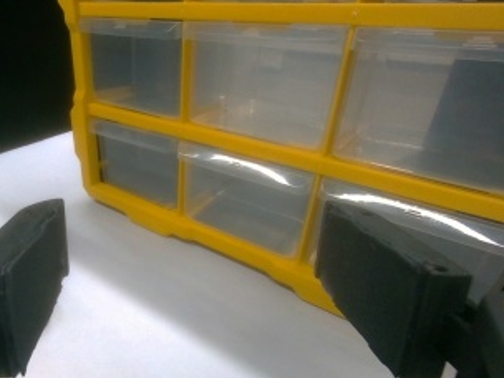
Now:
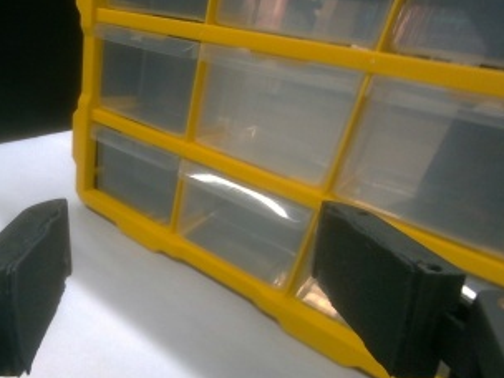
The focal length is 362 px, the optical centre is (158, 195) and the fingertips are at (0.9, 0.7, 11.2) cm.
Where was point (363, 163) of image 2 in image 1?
[363, 120]
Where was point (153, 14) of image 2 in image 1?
[132, 0]
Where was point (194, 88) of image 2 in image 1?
[183, 68]
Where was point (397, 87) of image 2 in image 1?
[383, 36]
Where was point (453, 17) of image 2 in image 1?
out of view
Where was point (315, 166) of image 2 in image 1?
[312, 130]
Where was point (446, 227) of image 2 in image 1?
[458, 176]
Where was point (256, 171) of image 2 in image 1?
[253, 142]
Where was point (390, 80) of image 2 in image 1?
[375, 30]
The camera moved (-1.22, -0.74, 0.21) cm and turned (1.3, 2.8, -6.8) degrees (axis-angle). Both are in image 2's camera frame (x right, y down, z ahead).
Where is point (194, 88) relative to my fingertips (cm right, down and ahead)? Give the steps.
Match in image 1: (183, 68)
Lens distortion: small
With the camera's turn undone = (183, 68) rotated by (-1.3, -2.8, 6.8) degrees = (179, 80)
Shift in x = 179 - 194 = -15 px
Pixels from centre = 179 - 158 = 21 px
Depth = (focal length * move right - pixels from centre * move ahead) / shift = (362 * (-1.22) - 21 * 0.21) / (-15) = (-441.64 - 4.41) / (-15) = -446.05 / (-15) = 29.7 cm
Right of the camera = (x - centre x) * depth / focal length = (194 - 158) * 29.7 / 362 = 3.0 cm
Down from the camera = (y - centre y) * depth / focal length = (88 - 195) * 29.7 / 362 = -8.8 cm
From the fingertips = (right, down, depth) - fingertips = (3.0, -8.8, 29.7) - (0.9, 0.7, 11.2) = (2.1, -9.5, 18.5) cm
Between the fingers? no
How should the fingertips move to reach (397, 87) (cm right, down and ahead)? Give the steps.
Match in image 1: (383, 36)
Lens distortion: small
With the camera's turn undone = (383, 36) rotated by (-1.3, -2.8, 6.8) degrees = (373, 76)
Shift in x = 373 - 397 = -24 px
Pixels from centre = 373 - 158 = 215 px
Depth = (focal length * move right - pixels from centre * move ahead) / shift = (362 * (-1.22) - 215 * 0.21) / (-24) = (-441.64 - 45.15) / (-24) = -486.79 / (-24) = 20.3 cm
Right of the camera: about 13.5 cm
Down from the camera: about -6.2 cm
From the fingertips = (right, down, depth) - fingertips = (13.5, -6.2, 20.3) - (0.9, 0.7, 11.2) = (12.6, -6.9, 9.1) cm
Between the fingers? no
